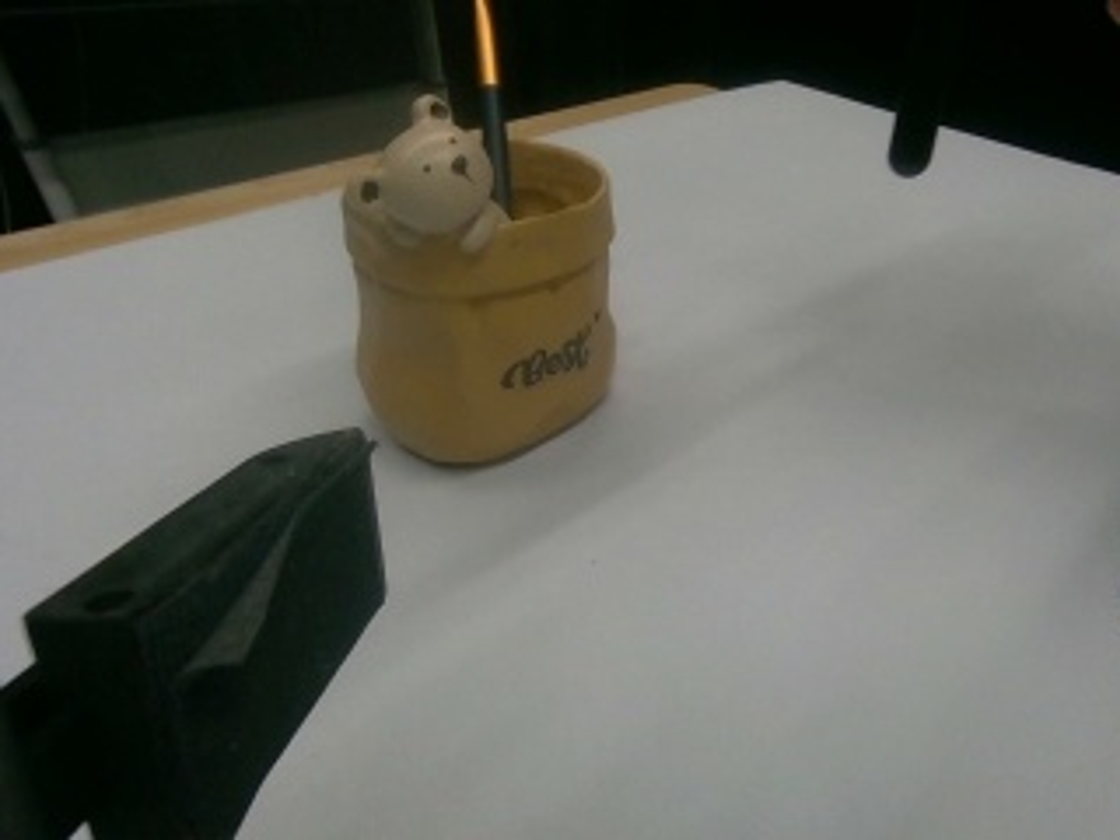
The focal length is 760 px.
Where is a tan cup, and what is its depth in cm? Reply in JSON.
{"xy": [488, 323], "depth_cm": 21.0}
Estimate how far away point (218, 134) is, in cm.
150.6
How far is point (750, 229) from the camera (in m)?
0.395
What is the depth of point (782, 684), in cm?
18.4
